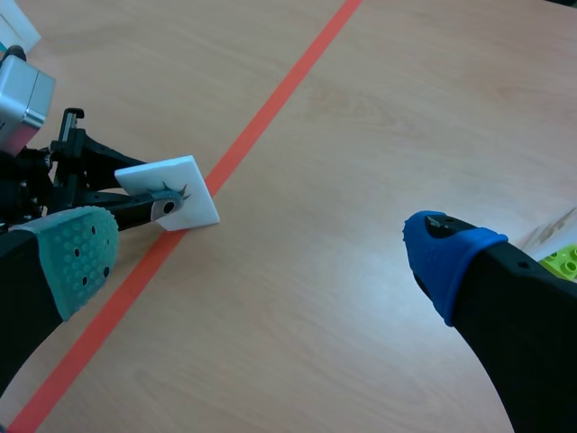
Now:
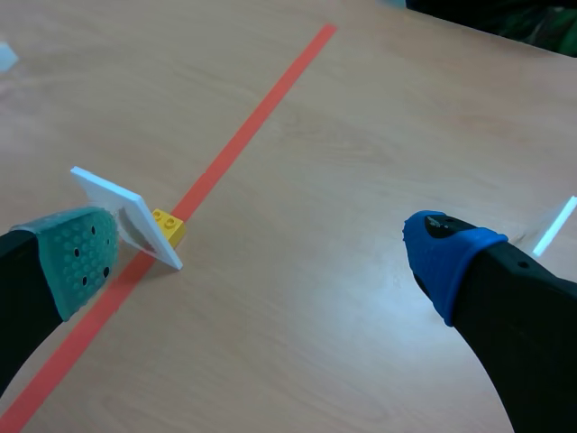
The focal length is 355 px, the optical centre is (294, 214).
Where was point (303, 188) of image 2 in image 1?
[330, 163]
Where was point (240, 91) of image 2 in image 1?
[263, 65]
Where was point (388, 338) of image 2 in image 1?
[420, 317]
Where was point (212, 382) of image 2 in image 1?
[241, 358]
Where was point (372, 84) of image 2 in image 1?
[401, 55]
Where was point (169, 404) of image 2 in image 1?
[199, 379]
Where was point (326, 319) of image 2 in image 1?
[356, 297]
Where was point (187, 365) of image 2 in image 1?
[217, 341]
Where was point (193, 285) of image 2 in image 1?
[220, 262]
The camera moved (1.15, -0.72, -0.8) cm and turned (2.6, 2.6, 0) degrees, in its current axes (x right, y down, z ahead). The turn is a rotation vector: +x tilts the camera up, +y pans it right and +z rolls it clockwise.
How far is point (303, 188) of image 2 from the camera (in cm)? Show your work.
Same point in image 1: (330, 163)
Lens distortion: small
Corrected for the turn = (330, 163) rotated by (-2.6, -2.6, 0) degrees = (314, 180)
Disparity in x = 314 - 303 = 11 px
Pixels from centre = 314 - 294 = 20 px
Depth = (focal length * move right - pixels from centre * move ahead) / disparity = (355 * 1.15 - 20 * (-0.8)) / 11 = (408.25 - (-16)) / 11 = 424.25 / 11 = 38.6 cm
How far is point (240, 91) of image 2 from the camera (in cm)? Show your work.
Same point in image 1: (263, 65)
Lens distortion: small
Corrected for the turn = (263, 65) rotated by (-2.6, -2.6, 0) degrees = (247, 83)
Disparity in y = 83 - 91 = -8 px, too small to triangulate
Depth by eye ~ 45.4 cm
